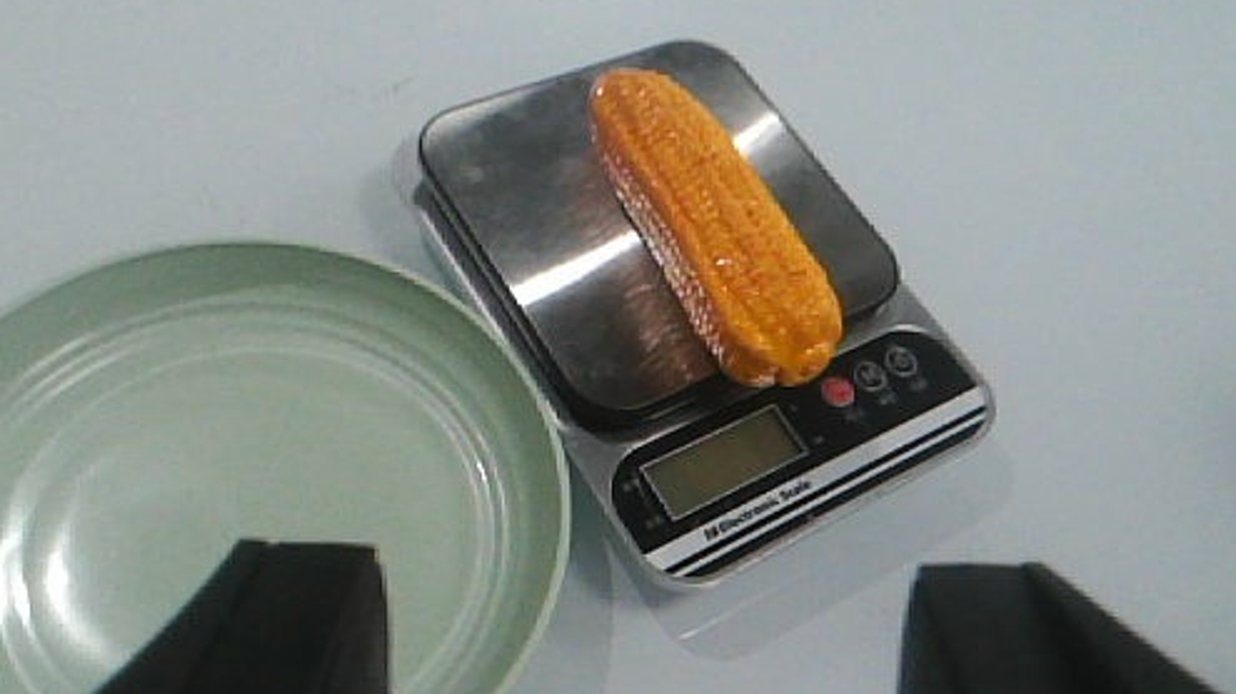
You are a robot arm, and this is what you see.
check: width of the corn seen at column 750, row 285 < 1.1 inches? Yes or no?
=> No
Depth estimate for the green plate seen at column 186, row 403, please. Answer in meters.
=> About 0.395 meters
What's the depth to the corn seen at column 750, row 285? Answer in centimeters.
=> About 37.5 centimeters
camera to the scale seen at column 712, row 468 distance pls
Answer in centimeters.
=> About 39.4 centimeters
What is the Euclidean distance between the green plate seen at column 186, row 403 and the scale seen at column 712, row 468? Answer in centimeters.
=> About 17.1 centimeters
